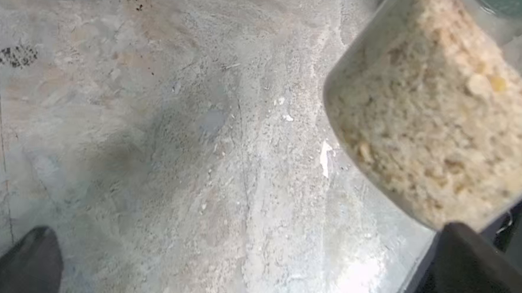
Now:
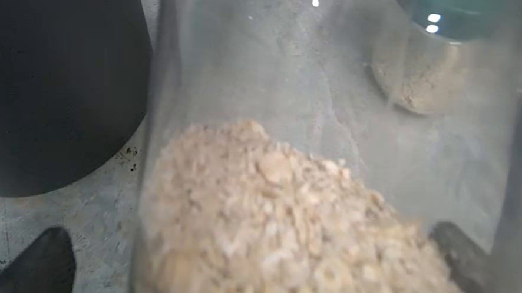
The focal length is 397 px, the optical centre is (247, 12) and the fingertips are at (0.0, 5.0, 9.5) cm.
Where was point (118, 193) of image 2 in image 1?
[119, 26]
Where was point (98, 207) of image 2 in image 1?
[97, 31]
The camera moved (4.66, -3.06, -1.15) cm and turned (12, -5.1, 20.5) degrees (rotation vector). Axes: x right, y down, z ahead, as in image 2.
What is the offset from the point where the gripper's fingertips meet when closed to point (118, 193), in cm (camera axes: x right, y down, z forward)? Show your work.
Match in image 1: (119, 26)
Lens distortion: small
With the camera's turn undone = (119, 26) rotated by (-12, 5.1, -20.5) degrees = (180, 147)
Disparity in x = 180 - 118 = 62 px
Pixels from centre = 180 - 247 = -67 px
Depth = (focal length * move right - pixels from centre * move ahead) / disparity = (397 * 4.66 - (-67) * (-1.15)) / 62 = (1850.02 - 77.05) / 62 = 1772.97 / 62 = 28.6 cm
Right of the camera: about -9.3 cm
Down from the camera: about 12.2 cm
Offset = (right, down, depth) - fingertips = (-9.3, 12.2, 28.6) - (0.0, 5.0, 9.5) = (-9.3, 7.2, 19.1) cm
Would closing now pinch that exact spot? no
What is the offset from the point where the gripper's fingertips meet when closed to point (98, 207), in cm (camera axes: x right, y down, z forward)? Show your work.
Match in image 1: (97, 31)
Lens distortion: small
With the camera's turn undone = (97, 31) rotated by (-12, 5.1, -20.5) degrees = (161, 160)
Disparity in x = 161 - 98 = 63 px
Pixels from centre = 161 - 247 = -86 px
Depth = (focal length * move right - pixels from centre * move ahead) / disparity = (397 * 4.66 - (-86) * (-1.15)) / 63 = (1850.02 - 98.9) / 63 = 1751.12 / 63 = 27.8 cm
Right of the camera: about -10.4 cm
Down from the camera: about 12.8 cm
Offset = (right, down, depth) - fingertips = (-10.4, 12.8, 27.8) - (0.0, 5.0, 9.5) = (-10.4, 7.8, 18.3) cm
Would closing now pinch that exact spot? no
